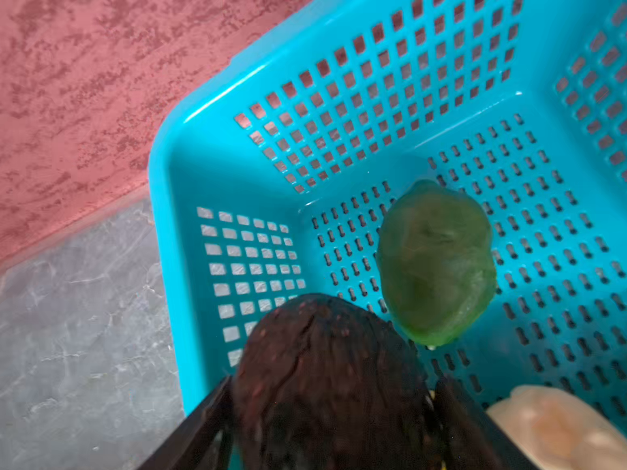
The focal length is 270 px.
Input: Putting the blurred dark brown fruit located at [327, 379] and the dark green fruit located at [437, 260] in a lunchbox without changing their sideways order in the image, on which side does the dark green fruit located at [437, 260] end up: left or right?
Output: right
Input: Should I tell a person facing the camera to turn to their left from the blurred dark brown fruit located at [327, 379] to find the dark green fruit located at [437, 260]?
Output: yes
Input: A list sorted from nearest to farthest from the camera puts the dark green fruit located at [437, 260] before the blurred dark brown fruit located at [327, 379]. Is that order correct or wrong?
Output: wrong
